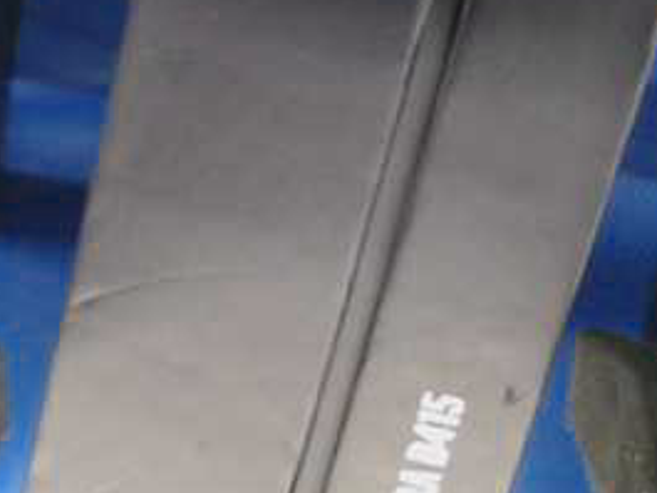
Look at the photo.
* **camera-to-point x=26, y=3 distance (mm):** 259
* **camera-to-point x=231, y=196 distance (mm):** 173
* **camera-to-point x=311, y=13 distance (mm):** 167
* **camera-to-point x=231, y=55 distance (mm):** 169
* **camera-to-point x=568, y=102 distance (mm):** 167
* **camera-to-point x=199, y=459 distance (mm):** 182
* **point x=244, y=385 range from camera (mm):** 179
